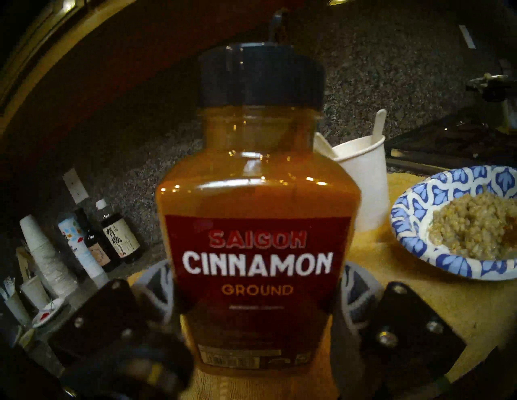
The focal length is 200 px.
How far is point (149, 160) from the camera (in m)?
0.555
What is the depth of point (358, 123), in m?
0.552
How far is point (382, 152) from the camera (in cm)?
21.6
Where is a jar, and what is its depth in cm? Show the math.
Location: (256, 220)
Edge pixels: (157, 188), (353, 233)
Apparent size = sqrt((353 - 157)^2 + (233 - 188)^2) = 201 px
Actual size: about 7.4 cm
Distance from the camera = focal length * actual size / apparent size = 200 * 7.4 / 201 = 7.4 cm
